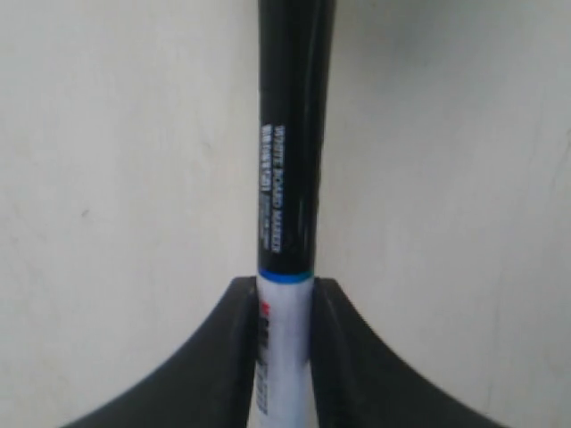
Where along the depth axis is the marker seen at (293, 135), counting from the camera? (in centimeters) Tell me briefly.
It's roughly 9.0 centimeters from the lens.

Where along the depth axis is point (256, 14), counting from the camera? (in centimeters) Tell me briefly.
It's roughly 12.8 centimeters from the lens.

Where along the depth axis is point (390, 340), counting from the camera? (in centimeters) Tell me briefly.
It's roughly 16.2 centimeters from the lens.

Where along the depth axis is point (33, 333), counting from the camera? (in centimeters) Tell me briefly.
It's roughly 17.7 centimeters from the lens.

Where along the depth axis is point (274, 382), counting from the camera? (in centimeters) Tell me briefly.
It's roughly 11.2 centimeters from the lens.

Where along the depth axis is point (365, 240), counting from the camera? (in centimeters) Tell me briefly.
It's roughly 14.9 centimeters from the lens.

what is distance of point (356, 398) to the camera
(in centimeters) Tell me briefly.
Estimated at 6.6 centimeters.

Where along the depth axis is point (169, 303), counting from the camera? (in centimeters) Tell me briefly.
Maybe 16.6 centimeters.

